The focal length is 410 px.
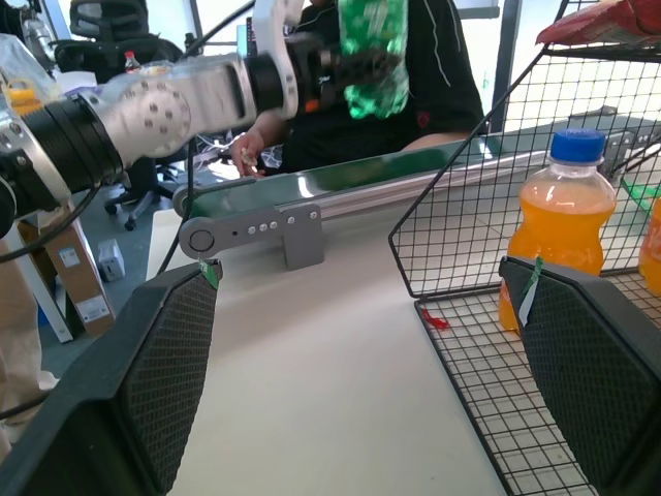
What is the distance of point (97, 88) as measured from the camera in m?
0.286

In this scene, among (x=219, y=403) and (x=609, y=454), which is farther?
(x=219, y=403)

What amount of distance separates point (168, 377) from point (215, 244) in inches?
13.08

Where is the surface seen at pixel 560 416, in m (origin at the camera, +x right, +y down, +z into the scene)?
(0.046, 0.033, 0.078)

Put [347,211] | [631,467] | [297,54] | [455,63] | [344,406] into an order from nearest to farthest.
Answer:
[631,467]
[344,406]
[297,54]
[347,211]
[455,63]

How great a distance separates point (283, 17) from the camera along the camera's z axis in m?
0.331

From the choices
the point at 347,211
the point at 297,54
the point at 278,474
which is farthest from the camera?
the point at 347,211

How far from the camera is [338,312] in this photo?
1.218ft

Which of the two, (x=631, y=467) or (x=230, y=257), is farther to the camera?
(x=230, y=257)

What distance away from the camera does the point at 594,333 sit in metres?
0.068

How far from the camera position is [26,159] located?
0.257 meters

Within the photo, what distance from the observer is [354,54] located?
1.167 ft

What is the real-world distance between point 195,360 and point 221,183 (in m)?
0.412

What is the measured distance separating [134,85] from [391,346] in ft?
0.907

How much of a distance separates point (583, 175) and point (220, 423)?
285mm

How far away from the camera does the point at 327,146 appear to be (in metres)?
0.874

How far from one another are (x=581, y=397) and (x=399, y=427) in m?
0.214

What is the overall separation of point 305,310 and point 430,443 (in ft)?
0.538

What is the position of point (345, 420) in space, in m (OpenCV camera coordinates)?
(0.014, 0.115, 0.272)

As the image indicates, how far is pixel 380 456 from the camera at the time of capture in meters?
0.248

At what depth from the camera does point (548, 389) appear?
0.082m

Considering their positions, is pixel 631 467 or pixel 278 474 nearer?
pixel 631 467

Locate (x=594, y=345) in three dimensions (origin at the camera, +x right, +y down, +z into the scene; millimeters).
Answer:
(45, 16, 68)
